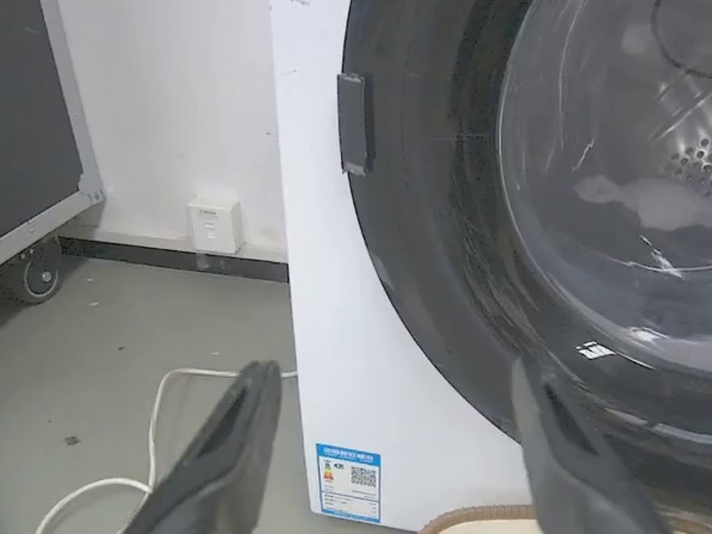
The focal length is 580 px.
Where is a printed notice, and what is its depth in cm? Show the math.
Location: (345, 466)
Endpoints: (319, 483), (380, 484)
Span in pixels = sqrt((380 - 319)**2 + (484 - 483)**2) = 61 px
Real span ~ 6.7 cm
Depth = focal length * real span / span in pixels = 580 * 6.7 / 61 = 63.7 cm
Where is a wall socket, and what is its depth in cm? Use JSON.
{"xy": [212, 213], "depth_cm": 110.7}
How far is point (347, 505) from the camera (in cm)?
64.4
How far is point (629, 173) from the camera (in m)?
0.42
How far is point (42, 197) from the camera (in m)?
1.00
